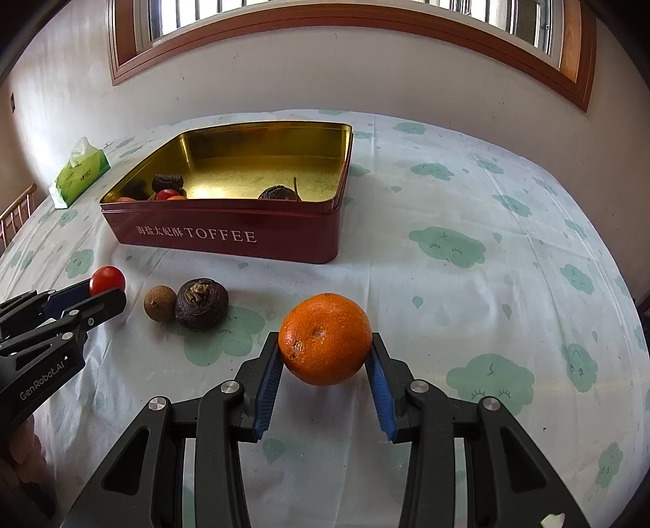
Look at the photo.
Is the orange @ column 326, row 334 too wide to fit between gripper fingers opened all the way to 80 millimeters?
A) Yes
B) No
B)

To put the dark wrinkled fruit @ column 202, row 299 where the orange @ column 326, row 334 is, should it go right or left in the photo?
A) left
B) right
B)

